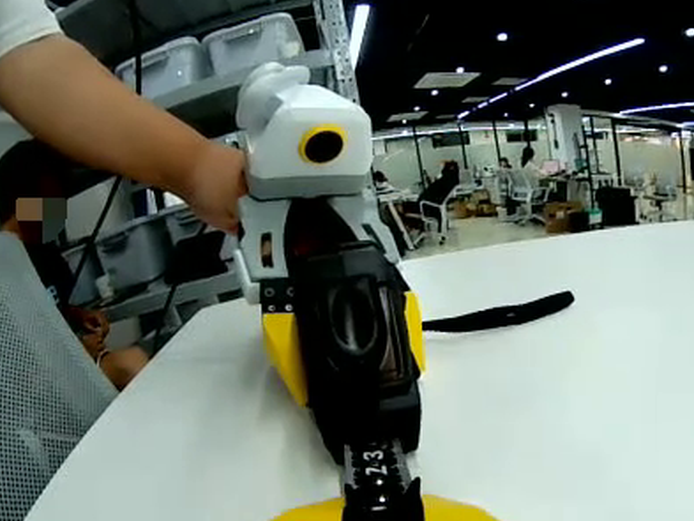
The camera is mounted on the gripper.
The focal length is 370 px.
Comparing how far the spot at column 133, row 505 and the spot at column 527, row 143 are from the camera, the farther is the spot at column 527, row 143.
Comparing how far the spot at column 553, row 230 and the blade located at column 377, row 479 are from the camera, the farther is the spot at column 553, row 230.
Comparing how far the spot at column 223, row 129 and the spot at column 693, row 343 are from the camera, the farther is the spot at column 223, row 129.
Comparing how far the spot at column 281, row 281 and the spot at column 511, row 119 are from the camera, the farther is the spot at column 511, row 119.
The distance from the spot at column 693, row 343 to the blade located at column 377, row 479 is 0.21 m.
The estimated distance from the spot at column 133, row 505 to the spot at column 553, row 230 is 4.56 m.
